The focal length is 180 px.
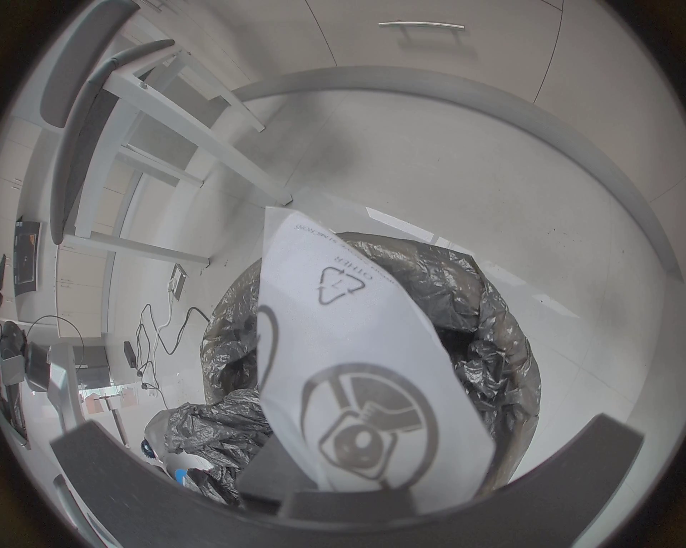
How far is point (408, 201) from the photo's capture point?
0.335 m

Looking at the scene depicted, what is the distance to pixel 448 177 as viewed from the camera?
1.033 ft

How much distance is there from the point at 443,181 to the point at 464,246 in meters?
0.139

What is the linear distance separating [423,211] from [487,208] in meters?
0.128

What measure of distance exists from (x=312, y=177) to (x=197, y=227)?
18.73 inches

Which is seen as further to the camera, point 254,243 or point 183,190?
point 183,190

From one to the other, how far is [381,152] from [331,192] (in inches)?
5.80

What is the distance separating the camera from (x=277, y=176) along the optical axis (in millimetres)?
453

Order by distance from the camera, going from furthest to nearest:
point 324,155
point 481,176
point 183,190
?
point 183,190
point 324,155
point 481,176

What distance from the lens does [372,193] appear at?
36.0 cm

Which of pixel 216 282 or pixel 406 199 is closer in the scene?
pixel 406 199

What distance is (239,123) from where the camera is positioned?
0.586m

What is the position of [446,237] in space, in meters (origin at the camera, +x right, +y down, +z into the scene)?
(0.187, -0.065, 0.306)

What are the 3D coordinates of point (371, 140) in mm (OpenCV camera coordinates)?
(68, -316, 379)

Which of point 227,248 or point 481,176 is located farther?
point 227,248

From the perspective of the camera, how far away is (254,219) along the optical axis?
45.3cm

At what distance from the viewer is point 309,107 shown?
46.6 centimetres

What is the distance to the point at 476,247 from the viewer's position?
0.287 m

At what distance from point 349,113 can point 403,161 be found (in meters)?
0.239

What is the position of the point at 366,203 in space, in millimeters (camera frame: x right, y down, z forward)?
(49, -143, 362)

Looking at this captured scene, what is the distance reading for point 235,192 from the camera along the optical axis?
50.1cm

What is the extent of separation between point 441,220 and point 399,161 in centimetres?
16.0

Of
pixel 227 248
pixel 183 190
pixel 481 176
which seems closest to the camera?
pixel 481 176
